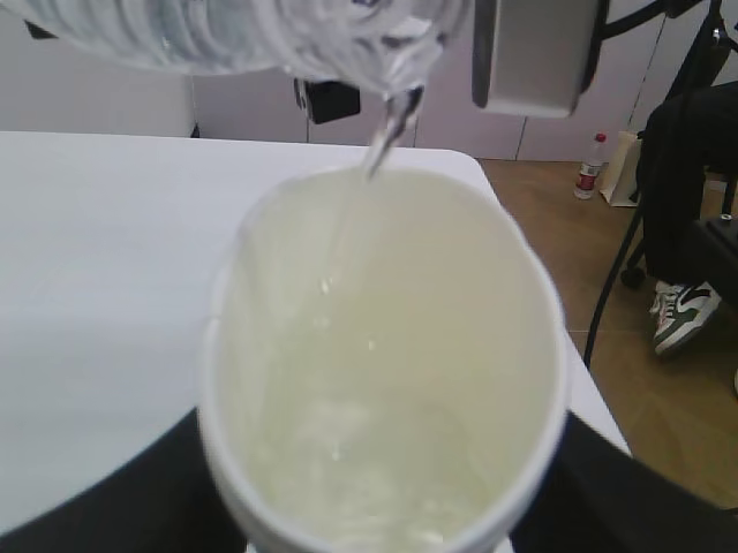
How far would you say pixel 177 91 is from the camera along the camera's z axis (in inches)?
68.73

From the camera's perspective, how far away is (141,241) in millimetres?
365

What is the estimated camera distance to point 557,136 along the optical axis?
7.596 feet

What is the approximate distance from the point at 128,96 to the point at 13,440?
1231 mm

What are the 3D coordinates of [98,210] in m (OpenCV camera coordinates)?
(-0.185, -0.033, 0.391)

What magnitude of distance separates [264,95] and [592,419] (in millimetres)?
1926

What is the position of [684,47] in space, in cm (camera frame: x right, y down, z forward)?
(118.3, -79.0, 214.9)

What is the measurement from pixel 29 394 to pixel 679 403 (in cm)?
136.0

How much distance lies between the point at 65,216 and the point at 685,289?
152.7 centimetres

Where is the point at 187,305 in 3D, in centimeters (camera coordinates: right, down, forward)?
(-10.1, 2.7, 31.7)

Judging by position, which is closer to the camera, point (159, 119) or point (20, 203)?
point (20, 203)

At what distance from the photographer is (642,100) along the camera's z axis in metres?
2.26

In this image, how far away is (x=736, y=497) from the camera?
1.09 metres

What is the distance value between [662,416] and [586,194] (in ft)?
3.56

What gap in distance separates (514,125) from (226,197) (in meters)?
2.03

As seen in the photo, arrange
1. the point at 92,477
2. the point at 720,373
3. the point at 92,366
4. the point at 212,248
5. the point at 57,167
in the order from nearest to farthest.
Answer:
the point at 92,477, the point at 92,366, the point at 212,248, the point at 57,167, the point at 720,373

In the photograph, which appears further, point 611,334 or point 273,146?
point 611,334

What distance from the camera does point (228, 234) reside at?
0.38 metres

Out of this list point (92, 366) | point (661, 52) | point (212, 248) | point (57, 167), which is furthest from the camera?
point (661, 52)

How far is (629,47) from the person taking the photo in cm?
213.2

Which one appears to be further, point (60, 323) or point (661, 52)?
point (661, 52)

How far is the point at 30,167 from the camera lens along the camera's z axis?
17.00 inches

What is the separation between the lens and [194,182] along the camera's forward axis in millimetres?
435
